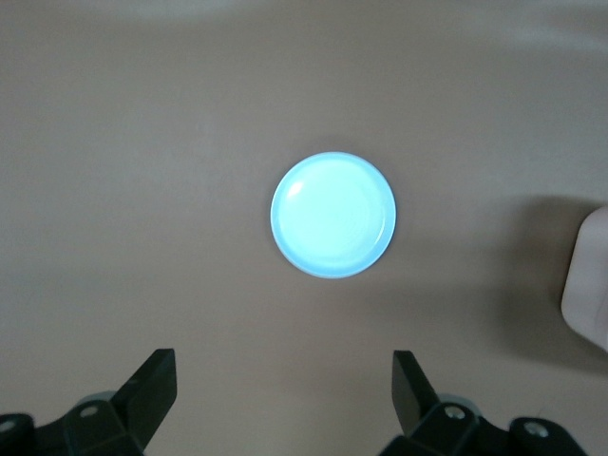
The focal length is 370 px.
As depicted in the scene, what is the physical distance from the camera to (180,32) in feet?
1.82

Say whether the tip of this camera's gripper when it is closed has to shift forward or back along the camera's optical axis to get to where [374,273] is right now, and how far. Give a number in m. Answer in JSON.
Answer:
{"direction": "forward", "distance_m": 0.405}

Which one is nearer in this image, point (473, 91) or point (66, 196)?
point (473, 91)

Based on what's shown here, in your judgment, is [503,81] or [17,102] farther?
[17,102]

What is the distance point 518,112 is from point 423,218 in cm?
20.9

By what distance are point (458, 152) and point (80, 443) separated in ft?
1.86

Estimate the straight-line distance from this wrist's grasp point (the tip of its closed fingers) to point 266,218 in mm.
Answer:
419

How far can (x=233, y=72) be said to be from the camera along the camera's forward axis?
1.826 feet

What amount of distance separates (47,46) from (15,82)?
7.6 cm

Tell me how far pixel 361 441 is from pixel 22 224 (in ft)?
2.14

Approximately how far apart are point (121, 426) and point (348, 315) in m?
0.50

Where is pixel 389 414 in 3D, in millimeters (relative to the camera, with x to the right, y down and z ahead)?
(133, 292, 586)

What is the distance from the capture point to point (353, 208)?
0.56m

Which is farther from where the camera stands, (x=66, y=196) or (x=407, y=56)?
(x=66, y=196)

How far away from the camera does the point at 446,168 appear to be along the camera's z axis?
0.55 meters

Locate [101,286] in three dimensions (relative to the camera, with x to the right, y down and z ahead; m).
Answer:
(-0.333, 0.088, 0.592)

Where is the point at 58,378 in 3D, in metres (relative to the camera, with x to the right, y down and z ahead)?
(-0.414, 0.244, 0.608)

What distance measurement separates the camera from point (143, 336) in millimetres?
595

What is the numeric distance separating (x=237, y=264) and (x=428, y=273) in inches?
11.67

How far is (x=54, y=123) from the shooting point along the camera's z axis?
575 millimetres

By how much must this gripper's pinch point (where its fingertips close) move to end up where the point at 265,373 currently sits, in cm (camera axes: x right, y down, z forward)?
(-5.6, 16.6, 42.6)

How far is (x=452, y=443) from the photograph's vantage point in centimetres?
9.2

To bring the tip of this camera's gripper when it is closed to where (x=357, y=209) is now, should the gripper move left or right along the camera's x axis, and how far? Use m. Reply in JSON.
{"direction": "right", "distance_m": 0.087}

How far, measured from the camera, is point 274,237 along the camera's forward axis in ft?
1.88

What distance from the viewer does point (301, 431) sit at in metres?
0.59
